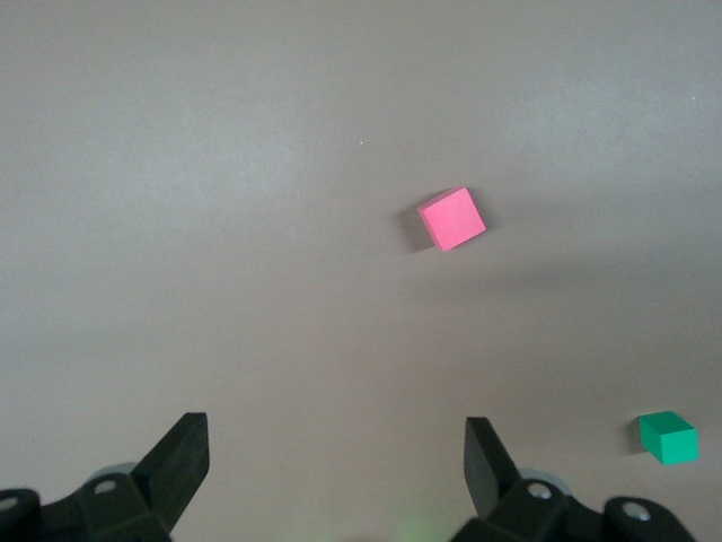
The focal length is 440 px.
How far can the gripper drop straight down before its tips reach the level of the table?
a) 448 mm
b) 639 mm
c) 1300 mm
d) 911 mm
a)
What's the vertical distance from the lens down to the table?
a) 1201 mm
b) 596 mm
b)
